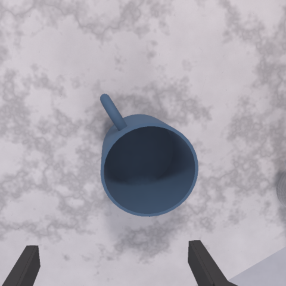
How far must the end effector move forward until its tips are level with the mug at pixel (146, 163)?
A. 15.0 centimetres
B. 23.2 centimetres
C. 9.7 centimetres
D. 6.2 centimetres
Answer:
A.
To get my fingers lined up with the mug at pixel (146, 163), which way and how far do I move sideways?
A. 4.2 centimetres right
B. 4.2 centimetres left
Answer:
A.
